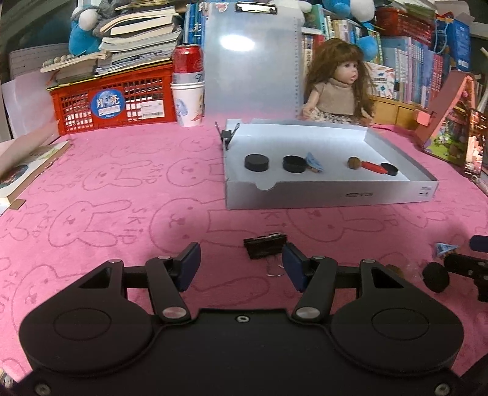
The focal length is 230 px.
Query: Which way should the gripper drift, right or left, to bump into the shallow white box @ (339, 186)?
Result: Right.
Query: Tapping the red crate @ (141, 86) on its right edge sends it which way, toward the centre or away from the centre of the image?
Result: Away from the centre.
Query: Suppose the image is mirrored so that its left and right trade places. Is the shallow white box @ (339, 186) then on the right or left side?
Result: Left.
